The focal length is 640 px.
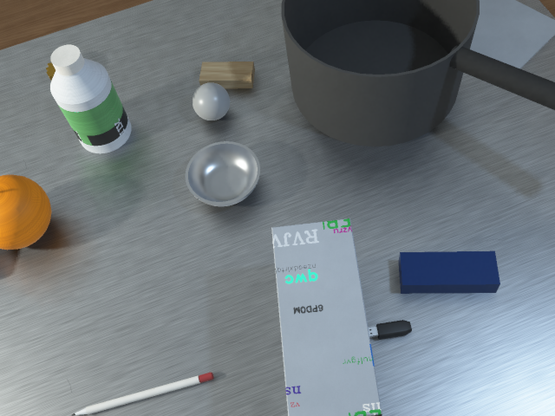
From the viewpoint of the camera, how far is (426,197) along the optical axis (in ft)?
2.165

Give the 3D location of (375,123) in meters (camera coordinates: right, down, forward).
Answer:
(0.102, -0.088, 0.661)

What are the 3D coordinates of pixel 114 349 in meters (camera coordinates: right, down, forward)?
(-0.155, 0.135, 0.605)

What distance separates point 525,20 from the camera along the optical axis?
76.9 cm

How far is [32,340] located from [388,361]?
1.119 ft

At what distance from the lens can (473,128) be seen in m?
0.698

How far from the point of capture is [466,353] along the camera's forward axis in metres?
0.573

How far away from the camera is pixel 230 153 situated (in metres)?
0.693

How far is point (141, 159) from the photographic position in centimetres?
71.8

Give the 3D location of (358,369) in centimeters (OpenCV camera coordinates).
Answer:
(6.0, 12.0, 47.1)

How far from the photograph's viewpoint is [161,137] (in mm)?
732

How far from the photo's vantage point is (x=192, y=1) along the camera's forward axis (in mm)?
844

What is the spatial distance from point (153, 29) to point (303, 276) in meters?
0.459

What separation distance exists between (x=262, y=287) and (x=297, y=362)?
15.4cm

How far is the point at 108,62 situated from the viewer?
31.51 inches

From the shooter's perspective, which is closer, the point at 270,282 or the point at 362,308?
the point at 362,308

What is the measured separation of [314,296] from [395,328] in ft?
0.380

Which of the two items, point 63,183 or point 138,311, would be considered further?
point 63,183

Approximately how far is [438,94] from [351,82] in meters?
0.098

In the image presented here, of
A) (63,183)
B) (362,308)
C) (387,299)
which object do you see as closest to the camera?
(362,308)

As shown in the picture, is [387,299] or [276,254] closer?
[276,254]

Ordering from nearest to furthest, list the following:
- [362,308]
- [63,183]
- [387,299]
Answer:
[362,308], [387,299], [63,183]

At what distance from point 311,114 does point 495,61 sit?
0.669ft
